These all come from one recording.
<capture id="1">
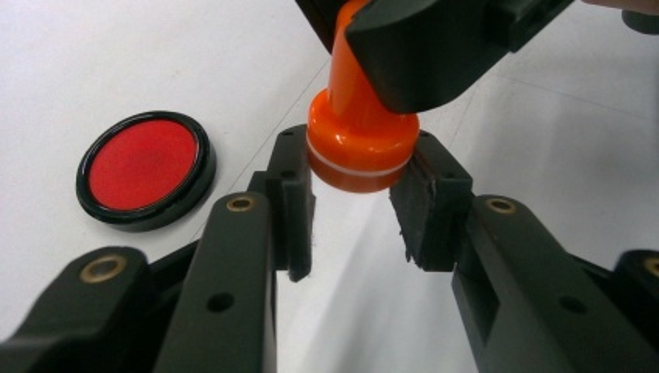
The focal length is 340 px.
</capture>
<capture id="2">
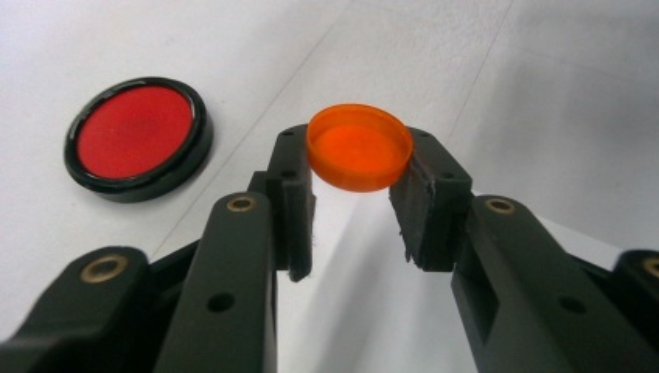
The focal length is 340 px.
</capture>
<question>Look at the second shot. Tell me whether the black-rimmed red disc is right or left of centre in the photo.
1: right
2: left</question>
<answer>2</answer>
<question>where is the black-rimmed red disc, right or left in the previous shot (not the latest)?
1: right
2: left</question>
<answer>2</answer>
